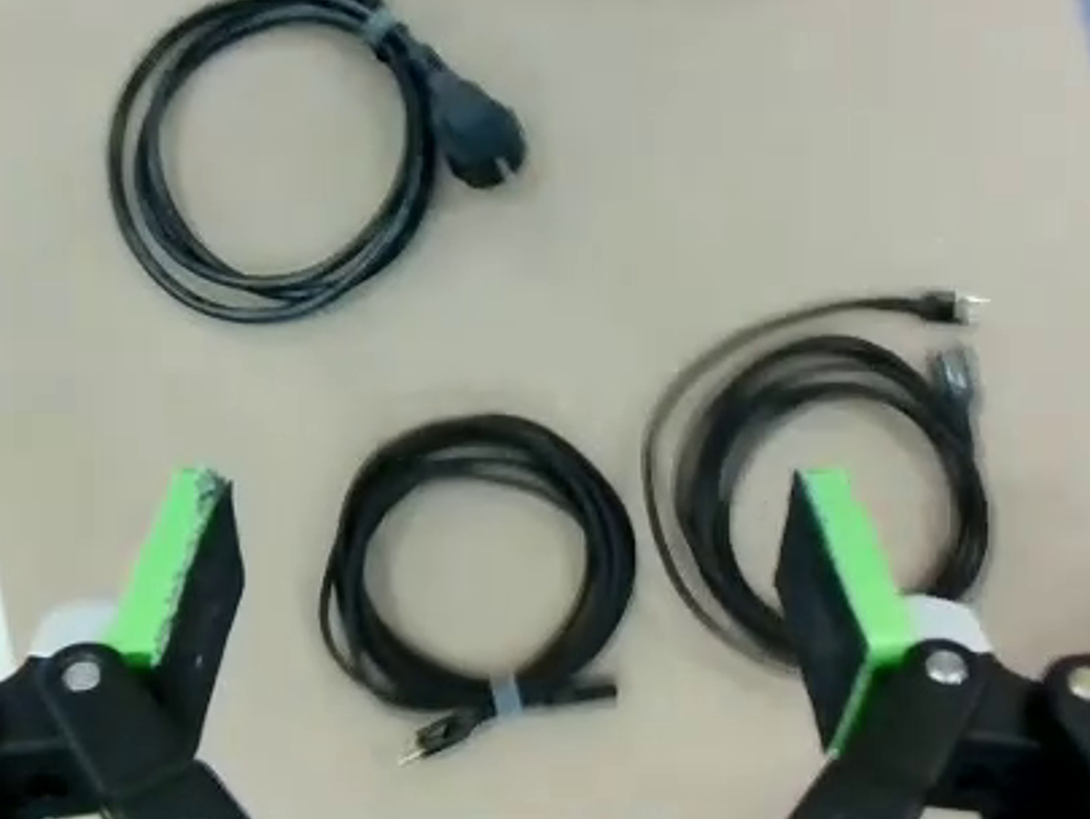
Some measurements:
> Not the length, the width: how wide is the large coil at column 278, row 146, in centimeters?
16 cm.
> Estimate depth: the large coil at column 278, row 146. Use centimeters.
45 cm.
